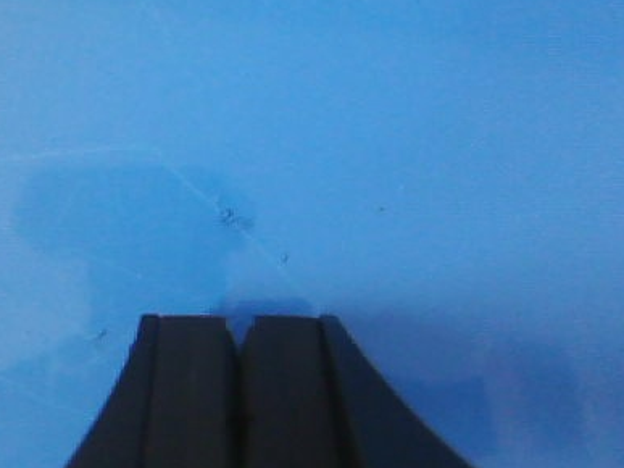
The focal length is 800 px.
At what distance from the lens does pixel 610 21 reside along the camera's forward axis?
13.8 cm

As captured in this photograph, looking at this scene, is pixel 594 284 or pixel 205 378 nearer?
pixel 205 378

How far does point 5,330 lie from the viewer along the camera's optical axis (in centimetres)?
12.9

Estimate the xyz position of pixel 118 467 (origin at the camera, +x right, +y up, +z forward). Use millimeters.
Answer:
(-19, -23, 81)

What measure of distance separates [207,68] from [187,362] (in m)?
0.053

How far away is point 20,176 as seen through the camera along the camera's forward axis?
0.419 feet

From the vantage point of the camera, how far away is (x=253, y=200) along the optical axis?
0.431 feet

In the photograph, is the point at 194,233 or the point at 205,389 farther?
the point at 194,233

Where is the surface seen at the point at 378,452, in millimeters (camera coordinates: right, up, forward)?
(6, -22, 83)

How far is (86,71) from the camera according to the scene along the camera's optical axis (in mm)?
128

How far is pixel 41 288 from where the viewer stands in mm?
129

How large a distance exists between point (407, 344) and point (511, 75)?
0.159 feet

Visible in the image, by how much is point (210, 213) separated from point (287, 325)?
0.029m

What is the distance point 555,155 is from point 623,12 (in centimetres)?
2.7

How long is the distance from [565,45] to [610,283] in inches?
1.58

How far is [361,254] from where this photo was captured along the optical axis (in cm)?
13.3

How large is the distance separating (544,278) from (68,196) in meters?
0.080

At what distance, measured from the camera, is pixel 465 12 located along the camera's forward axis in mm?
135

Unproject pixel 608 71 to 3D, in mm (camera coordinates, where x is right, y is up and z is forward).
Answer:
(50, 28, 139)

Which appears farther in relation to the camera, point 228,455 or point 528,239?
point 528,239

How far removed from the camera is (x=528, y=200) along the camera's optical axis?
137 millimetres
